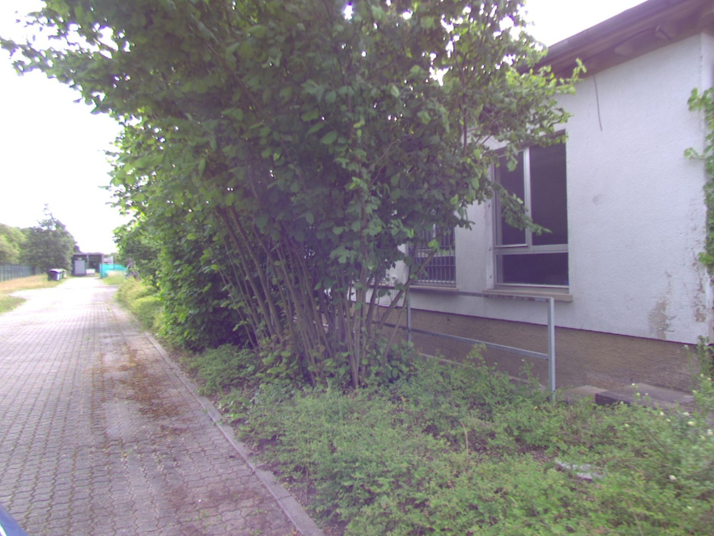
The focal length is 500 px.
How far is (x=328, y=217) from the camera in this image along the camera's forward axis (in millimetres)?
4298

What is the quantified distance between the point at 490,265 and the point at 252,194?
504 centimetres

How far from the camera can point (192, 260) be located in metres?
7.86

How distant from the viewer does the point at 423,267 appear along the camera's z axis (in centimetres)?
462

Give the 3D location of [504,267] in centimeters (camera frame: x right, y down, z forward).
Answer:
(252, -1, 838)

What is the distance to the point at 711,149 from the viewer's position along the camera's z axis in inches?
202

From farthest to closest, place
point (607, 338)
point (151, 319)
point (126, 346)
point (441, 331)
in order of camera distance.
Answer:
point (151, 319)
point (126, 346)
point (441, 331)
point (607, 338)

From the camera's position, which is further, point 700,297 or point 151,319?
point 151,319

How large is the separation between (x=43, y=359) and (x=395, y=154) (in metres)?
7.65

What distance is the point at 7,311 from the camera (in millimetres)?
22797

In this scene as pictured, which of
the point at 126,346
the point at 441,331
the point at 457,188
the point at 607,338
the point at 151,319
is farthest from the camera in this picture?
the point at 151,319

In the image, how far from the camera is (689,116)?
17.3 ft

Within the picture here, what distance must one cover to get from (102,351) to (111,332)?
357 centimetres

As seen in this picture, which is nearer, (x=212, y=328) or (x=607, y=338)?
(x=607, y=338)

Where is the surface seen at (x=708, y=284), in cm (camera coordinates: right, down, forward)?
(380, 18, 521)

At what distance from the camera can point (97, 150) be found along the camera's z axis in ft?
24.6

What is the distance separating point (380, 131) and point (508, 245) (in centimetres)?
475

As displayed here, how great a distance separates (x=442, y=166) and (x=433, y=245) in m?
0.70

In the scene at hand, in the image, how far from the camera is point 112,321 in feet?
50.6

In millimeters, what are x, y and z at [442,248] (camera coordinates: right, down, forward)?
(786, -177, 4536)

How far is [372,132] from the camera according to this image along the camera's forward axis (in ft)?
12.1

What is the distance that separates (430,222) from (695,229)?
10.3ft
